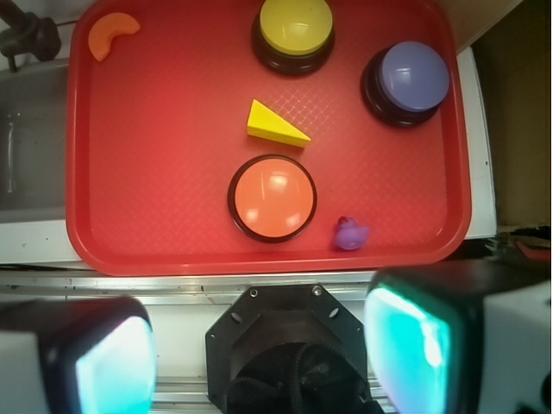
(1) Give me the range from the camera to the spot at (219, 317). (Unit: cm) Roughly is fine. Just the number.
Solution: 27
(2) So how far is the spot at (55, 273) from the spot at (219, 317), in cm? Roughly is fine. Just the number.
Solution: 18
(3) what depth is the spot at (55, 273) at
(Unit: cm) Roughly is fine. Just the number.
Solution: 28
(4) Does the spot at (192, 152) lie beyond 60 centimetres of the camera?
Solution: no
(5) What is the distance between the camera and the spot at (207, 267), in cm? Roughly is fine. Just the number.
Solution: 28
